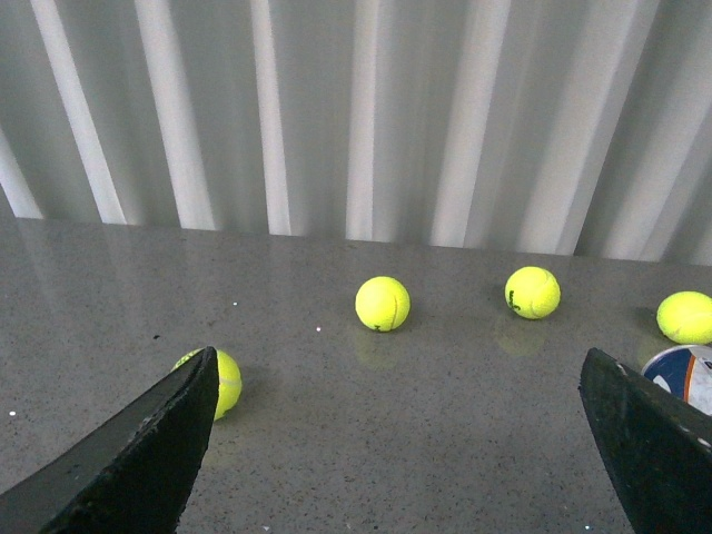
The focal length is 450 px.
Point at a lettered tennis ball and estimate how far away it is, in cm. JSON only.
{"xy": [382, 297], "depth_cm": 52.9}
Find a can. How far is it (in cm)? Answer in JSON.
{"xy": [681, 369], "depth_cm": 38.0}
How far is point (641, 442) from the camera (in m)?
0.081
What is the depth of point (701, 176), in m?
0.679
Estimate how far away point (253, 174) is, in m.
0.729
